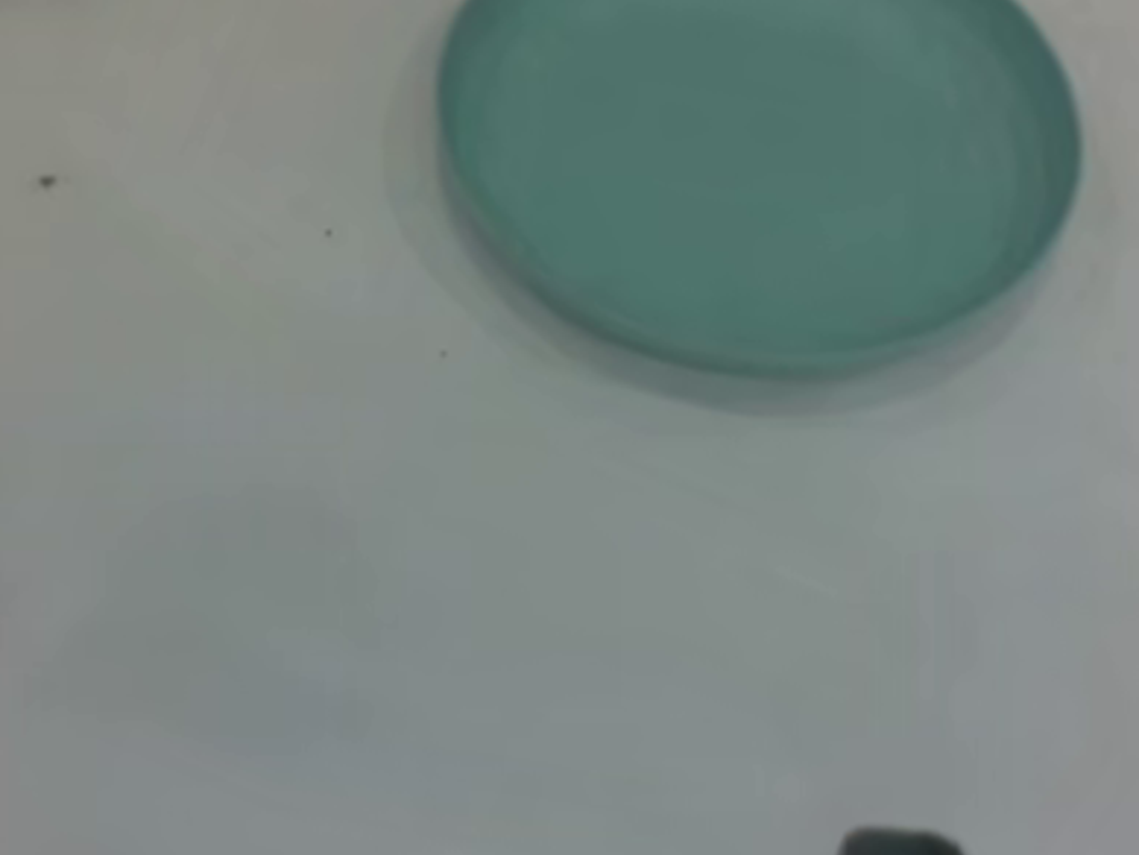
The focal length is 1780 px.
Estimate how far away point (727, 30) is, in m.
0.597
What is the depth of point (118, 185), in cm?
56.3
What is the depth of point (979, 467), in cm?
51.4
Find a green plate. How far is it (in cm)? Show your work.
Location: (753, 124)
Edge pixels: (443, 131), (1076, 131)
Size in pixels = 1076 - 443 = 633 px
Actual size ≈ 20.0 cm
Depth = focal length × actual size / size in pixels = 1780 × 20.0 / 633 = 56.2 cm
